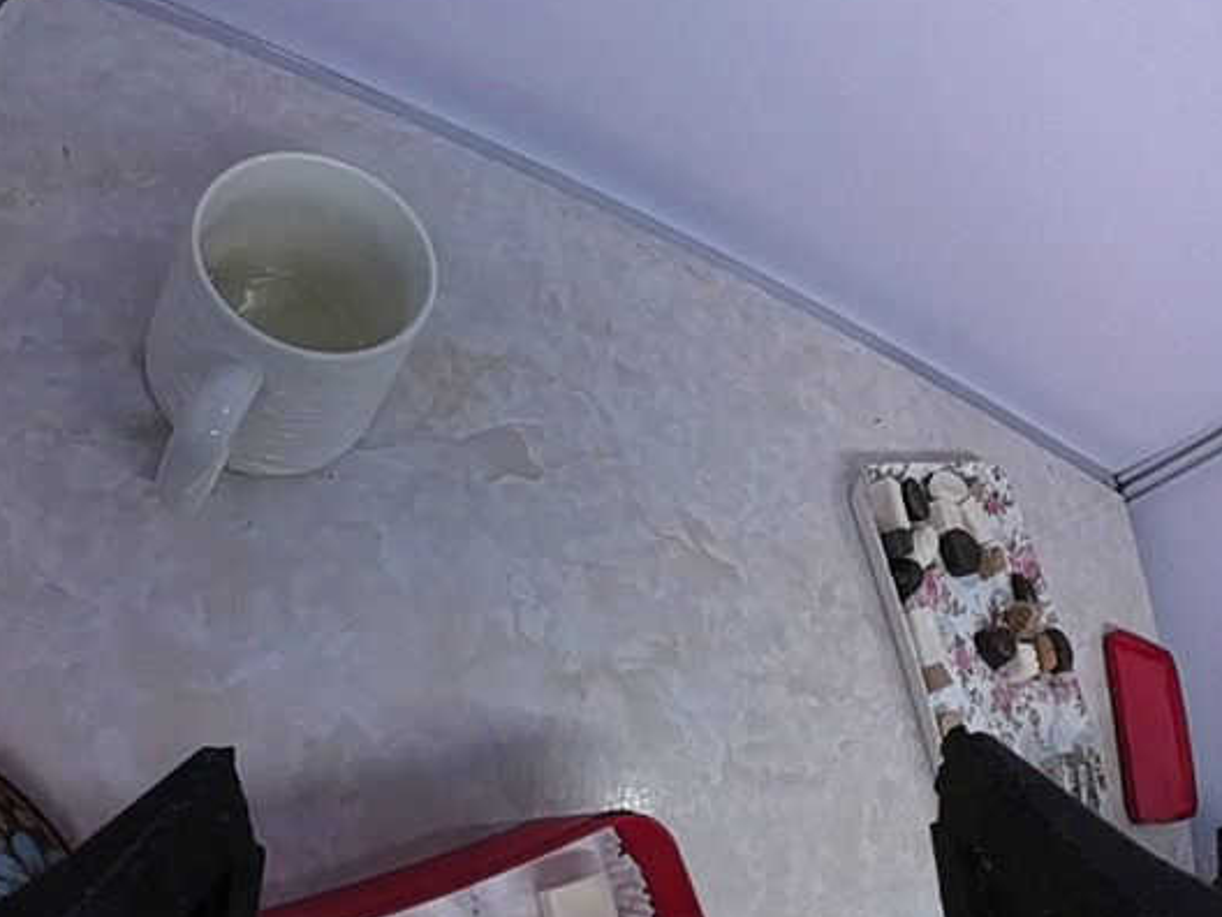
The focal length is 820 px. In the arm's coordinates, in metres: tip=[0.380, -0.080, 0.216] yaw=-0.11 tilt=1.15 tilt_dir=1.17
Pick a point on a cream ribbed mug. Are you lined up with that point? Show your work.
Cream ribbed mug: pixel (299, 285)
Going straight down, the gripper lands at: (269, 840)
Offset right in the picture ≈ -0.027 m (measured parallel to the ground, though from here the point appears right of the landing spot)
Offset up in the picture ≈ 0.213 m
Picture right, in the arm's axes = (cos(yaw), sin(yaw)) = (cos(-0.11), sin(-0.11)) = (0.994, -0.110)
Picture up, in the arm's axes = (-sin(yaw), cos(yaw)) = (0.110, 0.994)
Move = offset right * picture right + offset up * picture up = -0.027 * (0.994, -0.110) + 0.213 * (0.110, 0.994) = (-0.003, 0.215) m
Goal = tip + move = (0.380, -0.080) + (-0.003, 0.215) = (0.377, 0.135) m
Length of the move = sqrt((-0.003)^2 + 0.215^2) = 0.215 m
Lined up (within 0.02 m)? 0.215 >= 0.02, so no
